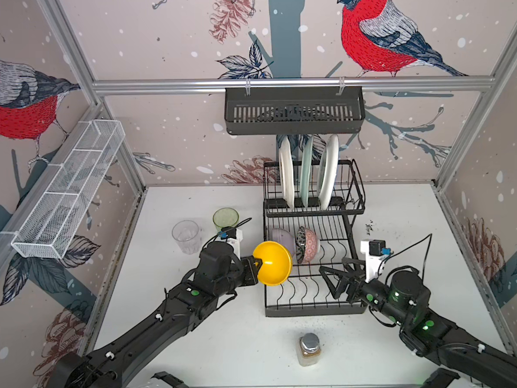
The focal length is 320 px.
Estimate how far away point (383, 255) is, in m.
0.678
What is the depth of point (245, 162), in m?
1.205
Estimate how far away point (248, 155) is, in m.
1.179
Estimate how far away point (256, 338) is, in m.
0.866
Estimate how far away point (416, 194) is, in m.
1.204
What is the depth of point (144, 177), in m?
1.248
